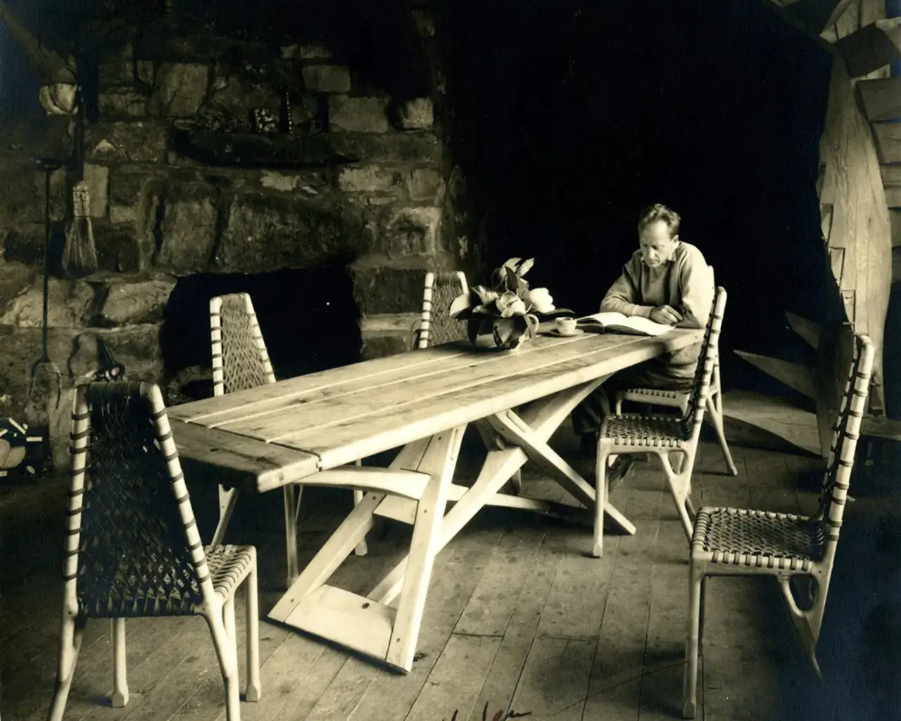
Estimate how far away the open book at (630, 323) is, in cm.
363.9
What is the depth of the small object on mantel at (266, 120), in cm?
419.9
